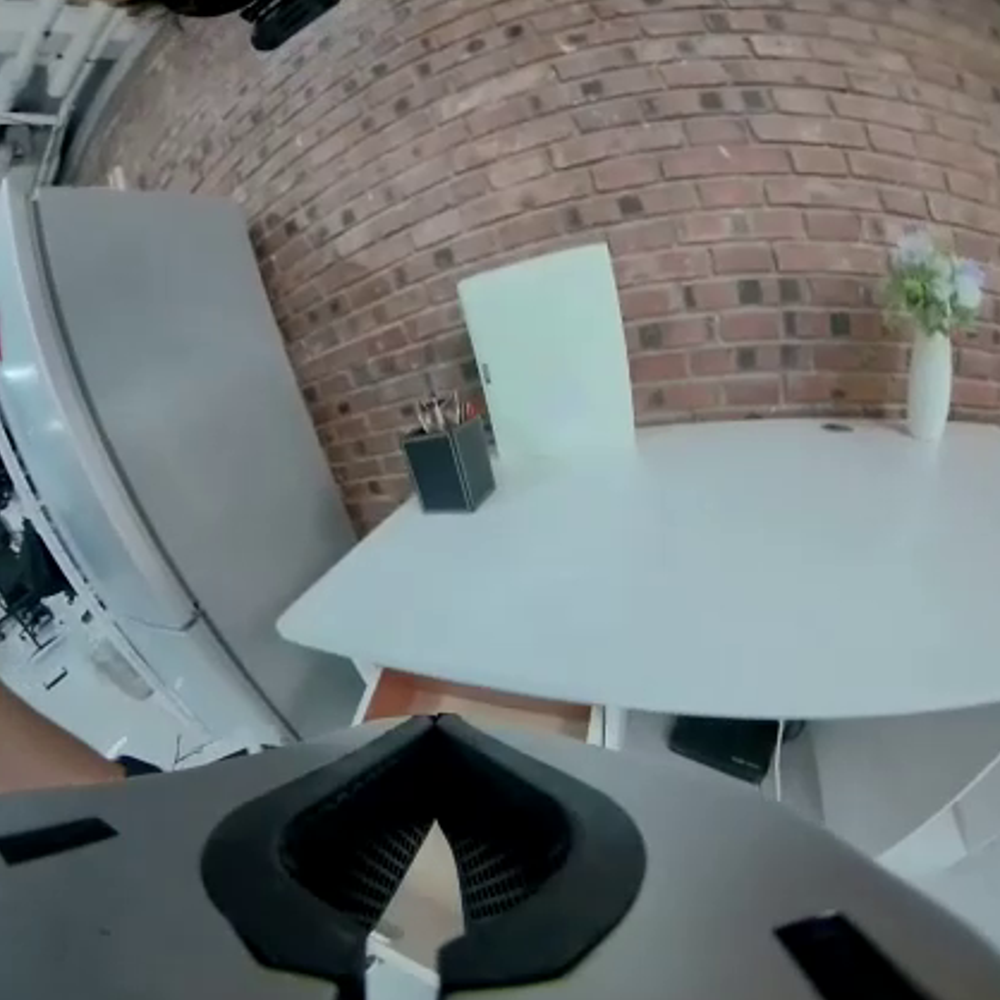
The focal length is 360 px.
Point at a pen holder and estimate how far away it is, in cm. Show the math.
Pixel: (448, 462)
Edge pixels: (442, 434), (462, 511)
Size in the image = √((462 - 442)² + (511 - 434)²) = 80 px
True size ≈ 10.7 cm
Depth = focal length · true size / size in the image = 360 · 10.7 / 80 = 48.1 cm
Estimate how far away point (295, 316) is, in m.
0.788
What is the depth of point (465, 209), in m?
0.544
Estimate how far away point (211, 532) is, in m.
0.610
